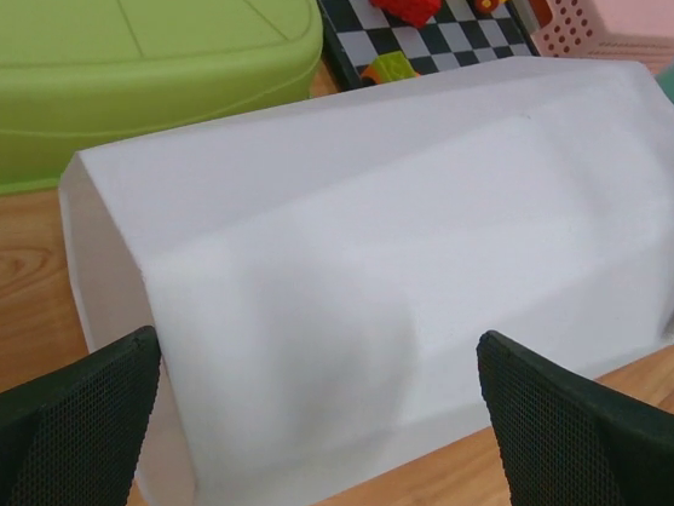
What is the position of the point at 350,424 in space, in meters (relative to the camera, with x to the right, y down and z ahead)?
(0.004, 0.055, 0.167)

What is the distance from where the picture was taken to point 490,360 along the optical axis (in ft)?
0.463

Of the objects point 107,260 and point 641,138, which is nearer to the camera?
point 107,260

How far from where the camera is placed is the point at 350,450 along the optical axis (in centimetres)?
17.0

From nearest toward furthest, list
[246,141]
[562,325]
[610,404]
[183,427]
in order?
[610,404]
[183,427]
[246,141]
[562,325]

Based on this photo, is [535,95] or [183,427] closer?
[183,427]

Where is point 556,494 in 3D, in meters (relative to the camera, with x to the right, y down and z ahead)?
(0.042, 0.047, 0.100)

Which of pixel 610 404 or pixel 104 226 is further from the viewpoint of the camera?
pixel 104 226

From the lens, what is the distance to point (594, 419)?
0.086 metres

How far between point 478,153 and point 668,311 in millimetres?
144

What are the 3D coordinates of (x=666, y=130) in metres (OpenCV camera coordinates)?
(0.165, -0.062, 0.268)

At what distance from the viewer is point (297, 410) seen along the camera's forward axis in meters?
0.157

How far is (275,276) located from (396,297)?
0.042 metres

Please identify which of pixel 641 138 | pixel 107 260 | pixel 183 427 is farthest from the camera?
pixel 641 138

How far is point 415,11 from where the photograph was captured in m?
0.529

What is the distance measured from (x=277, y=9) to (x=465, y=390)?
0.301 metres

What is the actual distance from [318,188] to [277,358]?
0.058 m

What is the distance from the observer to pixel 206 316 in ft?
0.484

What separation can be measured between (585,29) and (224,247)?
26.12 inches

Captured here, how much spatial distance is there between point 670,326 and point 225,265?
0.790 ft

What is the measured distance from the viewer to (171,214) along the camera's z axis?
15.7 cm

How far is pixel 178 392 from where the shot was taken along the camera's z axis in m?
0.141

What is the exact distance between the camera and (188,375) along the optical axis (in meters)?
0.143
